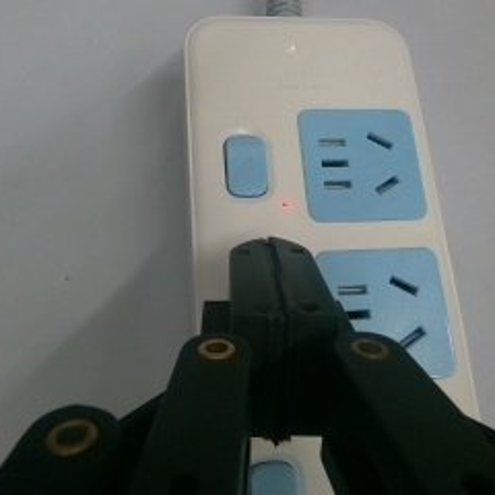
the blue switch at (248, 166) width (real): 0.01 m
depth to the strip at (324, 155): 0.13 m
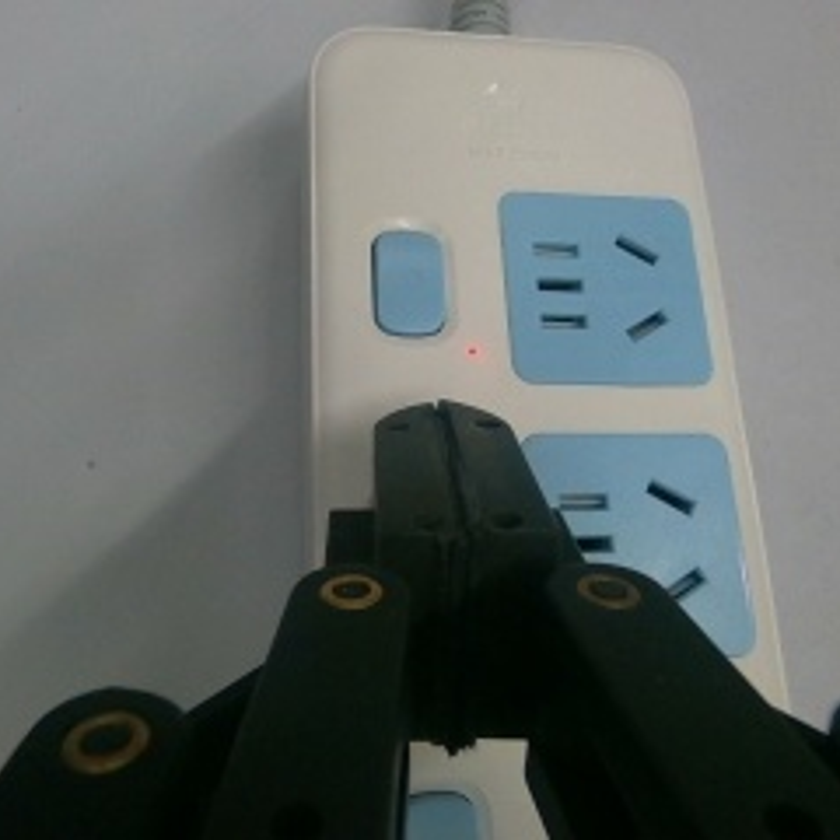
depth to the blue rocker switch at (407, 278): 0.12 m
